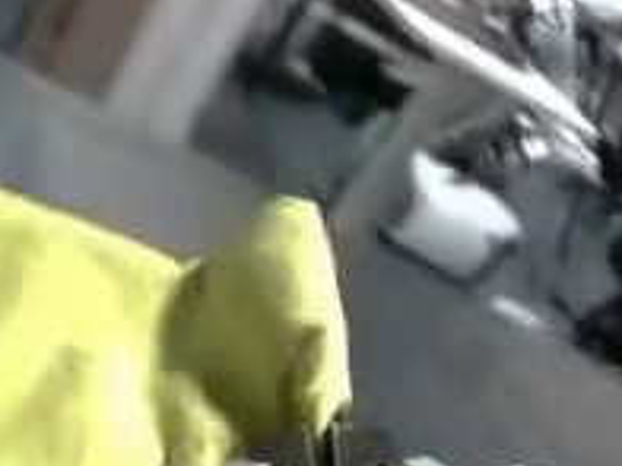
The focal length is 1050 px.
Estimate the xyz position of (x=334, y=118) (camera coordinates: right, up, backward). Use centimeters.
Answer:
(8.7, 43.2, -392.6)

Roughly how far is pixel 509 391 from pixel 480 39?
108.5 cm

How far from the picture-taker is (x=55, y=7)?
5.291ft

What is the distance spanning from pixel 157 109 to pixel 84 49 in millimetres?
214

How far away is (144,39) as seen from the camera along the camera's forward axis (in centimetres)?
120.9

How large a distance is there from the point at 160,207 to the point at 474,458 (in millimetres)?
197

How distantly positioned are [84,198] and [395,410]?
177 millimetres

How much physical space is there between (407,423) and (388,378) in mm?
31

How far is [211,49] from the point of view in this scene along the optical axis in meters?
1.237

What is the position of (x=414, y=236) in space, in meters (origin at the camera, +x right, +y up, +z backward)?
(0.295, -0.007, -3.018)

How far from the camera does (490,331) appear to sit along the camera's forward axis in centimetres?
64.9

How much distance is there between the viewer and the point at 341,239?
627 millimetres

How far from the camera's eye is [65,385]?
0.327 meters

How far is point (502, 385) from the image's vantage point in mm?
595

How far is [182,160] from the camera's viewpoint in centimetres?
58.6

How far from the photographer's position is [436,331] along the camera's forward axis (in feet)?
1.978

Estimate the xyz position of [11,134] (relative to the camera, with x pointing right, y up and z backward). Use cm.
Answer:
(-14.5, 4.7, -49.6)
